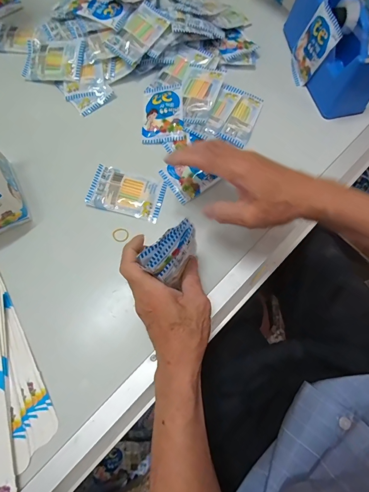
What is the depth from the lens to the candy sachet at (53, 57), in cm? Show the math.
Edge pixels: (25, 61), (83, 60)
Real span across the view: about 9.2 cm
Span in pixels = sqrt((83 - 25)^2 + (61 - 60)^2) = 58 px
Focal length: about 300 px
Distance from the camera = focal length * real span / span in pixels = 300 * 9.2 / 58 = 47.6 cm
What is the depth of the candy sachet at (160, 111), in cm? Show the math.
Edge pixels: (162, 86), (162, 143)
Real span across the view: about 8.8 cm
Span in pixels = 143 - 86 = 57 px
Distance from the camera = focal length * real span / span in pixels = 300 * 8.8 / 57 = 46.3 cm
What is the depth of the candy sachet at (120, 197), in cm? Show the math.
Edge pixels: (90, 184), (162, 205)
Real span across the view: about 10.4 cm
Span in pixels = sqrt((162 - 90)^2 + (205 - 184)^2) = 75 px
Distance from the camera = focal length * real span / span in pixels = 300 * 10.4 / 75 = 41.6 cm
